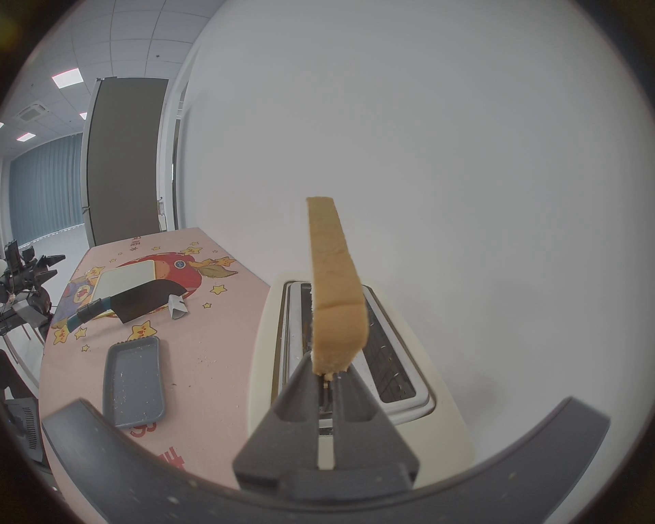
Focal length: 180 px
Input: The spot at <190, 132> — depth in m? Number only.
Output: 0.729
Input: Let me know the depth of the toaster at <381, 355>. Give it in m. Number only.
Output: 0.114
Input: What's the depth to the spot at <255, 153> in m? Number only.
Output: 0.374
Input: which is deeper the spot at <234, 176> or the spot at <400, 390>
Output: spot at <234, 176>
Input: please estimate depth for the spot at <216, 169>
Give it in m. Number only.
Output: 0.530
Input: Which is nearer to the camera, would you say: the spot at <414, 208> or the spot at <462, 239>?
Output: spot at <462, 239>
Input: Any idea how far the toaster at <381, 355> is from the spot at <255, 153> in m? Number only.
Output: 0.472
